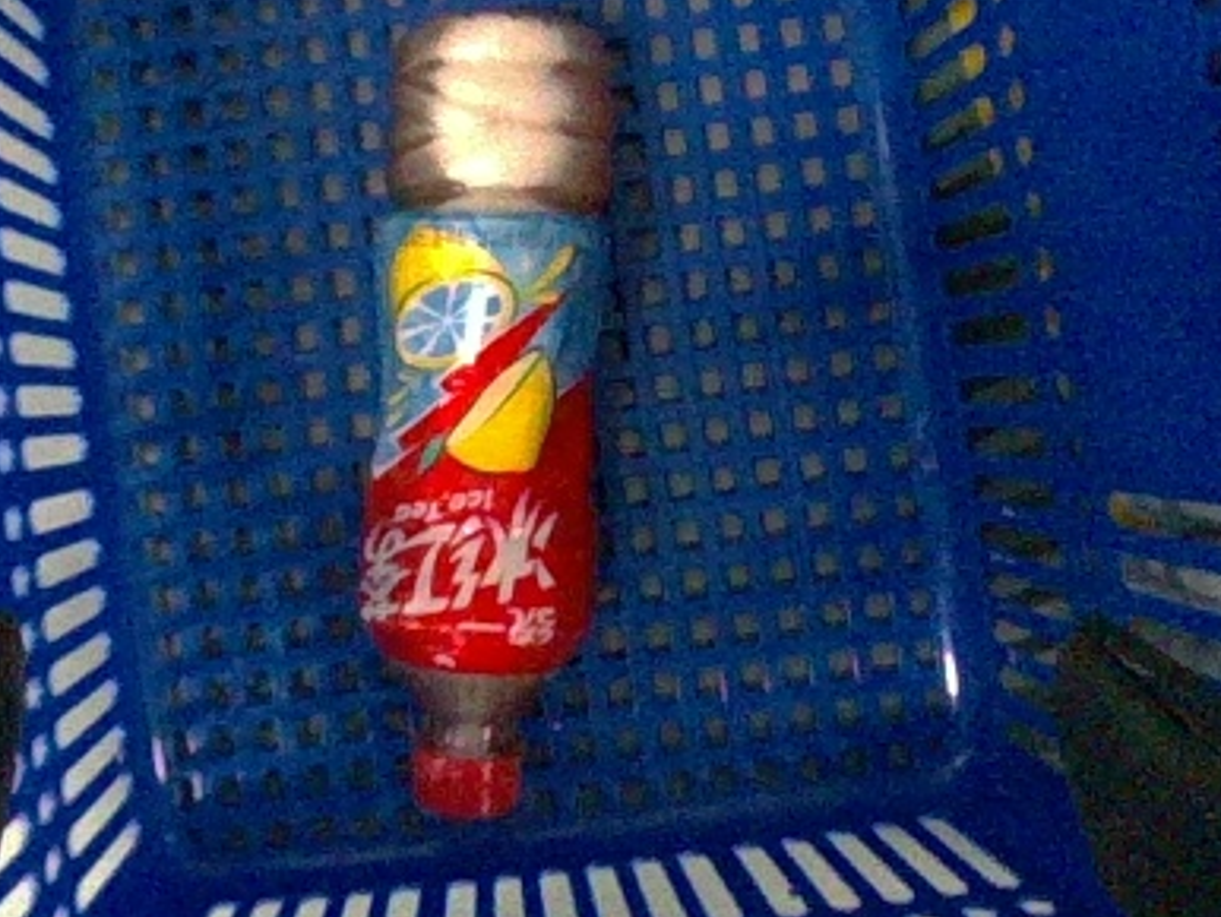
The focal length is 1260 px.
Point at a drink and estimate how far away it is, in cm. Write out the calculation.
Pixel: (476, 551)
Edges: (467, 818), (504, 15)
Span in pixels = sqrt((504 - 467)^2 + (818 - 15)^2) = 804 px
Actual span: about 21.6 cm
Distance = focal length * actual span / span in pixels = 1260 * 21.6 / 804 = 33.9 cm
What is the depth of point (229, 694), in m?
0.378
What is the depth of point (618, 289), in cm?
37.9
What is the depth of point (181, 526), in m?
0.382
